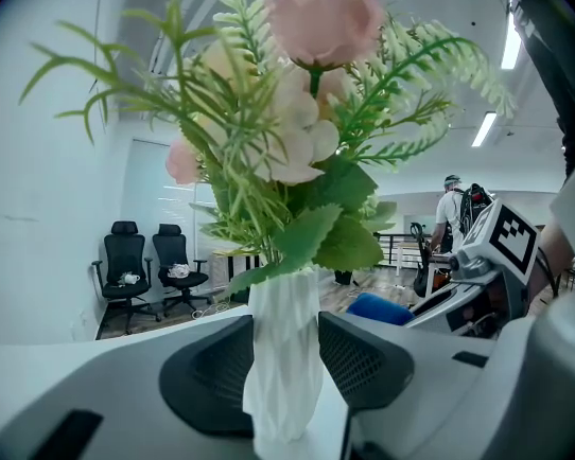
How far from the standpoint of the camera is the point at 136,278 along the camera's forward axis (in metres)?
1.40

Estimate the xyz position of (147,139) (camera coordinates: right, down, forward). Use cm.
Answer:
(-198.2, -133.4, 168.5)

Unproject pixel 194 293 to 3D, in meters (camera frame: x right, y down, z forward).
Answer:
(-1.534, 1.035, 2.300)

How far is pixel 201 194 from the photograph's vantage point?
240.3 cm

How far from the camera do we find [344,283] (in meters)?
3.13

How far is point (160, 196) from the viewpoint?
6.296 feet

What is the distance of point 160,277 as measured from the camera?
5.500 ft

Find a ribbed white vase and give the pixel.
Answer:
[283, 361]

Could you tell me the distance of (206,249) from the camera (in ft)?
8.17

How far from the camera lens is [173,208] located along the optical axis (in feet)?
6.81

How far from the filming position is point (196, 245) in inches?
92.89
